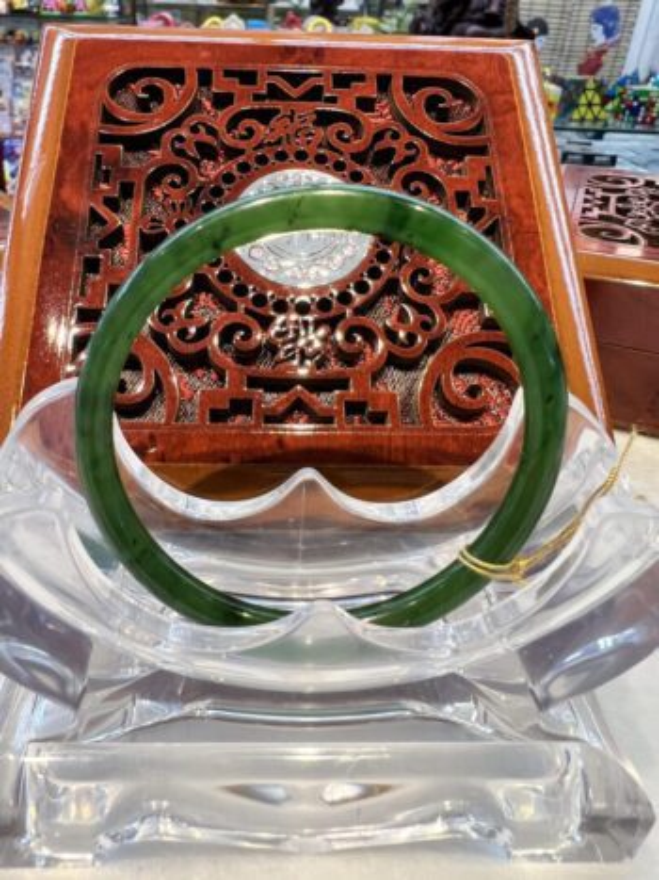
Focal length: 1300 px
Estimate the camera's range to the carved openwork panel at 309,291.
roughly 10.7 inches
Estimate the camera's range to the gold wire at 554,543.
roughly 8.0 inches
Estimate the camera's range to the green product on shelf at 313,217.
roughly 7.1 inches
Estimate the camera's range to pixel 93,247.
roughly 10.5 inches
